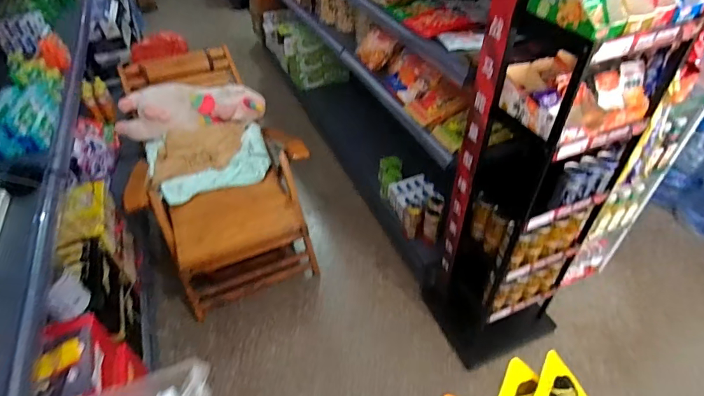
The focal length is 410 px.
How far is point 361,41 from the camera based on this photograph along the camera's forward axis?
1.687 metres

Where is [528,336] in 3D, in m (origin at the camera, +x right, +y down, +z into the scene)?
(0.639, 0.501, 1.472)

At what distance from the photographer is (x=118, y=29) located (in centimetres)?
234.8

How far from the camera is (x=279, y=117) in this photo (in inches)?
91.35

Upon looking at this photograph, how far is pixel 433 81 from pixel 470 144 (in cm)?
40.0

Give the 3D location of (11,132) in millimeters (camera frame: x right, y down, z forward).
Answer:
(-912, -175, 1091)

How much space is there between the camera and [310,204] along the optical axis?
6.421 ft

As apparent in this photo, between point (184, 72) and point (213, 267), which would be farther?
point (184, 72)

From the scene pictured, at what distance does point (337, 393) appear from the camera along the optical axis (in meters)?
1.329

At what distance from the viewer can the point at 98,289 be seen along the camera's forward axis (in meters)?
1.042

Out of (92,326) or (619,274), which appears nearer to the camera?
(92,326)

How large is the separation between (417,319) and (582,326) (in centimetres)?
60.8

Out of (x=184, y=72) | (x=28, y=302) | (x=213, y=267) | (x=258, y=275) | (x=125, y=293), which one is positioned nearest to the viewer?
(x=28, y=302)

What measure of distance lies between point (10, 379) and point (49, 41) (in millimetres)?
1316

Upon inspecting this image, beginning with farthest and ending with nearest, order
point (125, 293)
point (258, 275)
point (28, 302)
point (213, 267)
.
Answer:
point (258, 275) → point (213, 267) → point (125, 293) → point (28, 302)

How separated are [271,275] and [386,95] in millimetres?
833

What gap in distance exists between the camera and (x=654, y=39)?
74.8 cm

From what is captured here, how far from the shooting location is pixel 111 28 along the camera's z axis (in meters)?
2.317

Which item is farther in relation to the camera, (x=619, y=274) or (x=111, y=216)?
(x=619, y=274)

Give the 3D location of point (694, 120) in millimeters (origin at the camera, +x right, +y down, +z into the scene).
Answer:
(973, -221, 1155)

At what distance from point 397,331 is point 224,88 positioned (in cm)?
123.1

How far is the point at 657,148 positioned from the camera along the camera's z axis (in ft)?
4.027

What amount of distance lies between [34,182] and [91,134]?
0.971m
